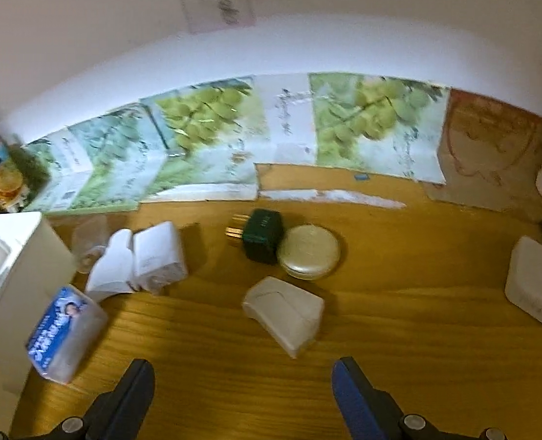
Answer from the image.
Of pixel (x=347, y=124) and pixel (x=310, y=47), which sits deeper in the scene?
=> Pixel (x=347, y=124)
How far off is pixel (x=449, y=194) from whoever took this picture, in cm?
=> 29.2 cm
Between pixel (x=412, y=86) and pixel (x=91, y=303), which is at greater depth?
=> Pixel (x=412, y=86)
What is the distance between the camera and pixel (x=380, y=159), in cm?
=> 34.1 cm
What distance separates pixel (x=482, y=328) from the camera, in cm?
=> 19.4 cm
Please determine how far apart pixel (x=412, y=86) and pixel (x=380, y=159) are. Report lengths in cm.
=> 10.0 cm
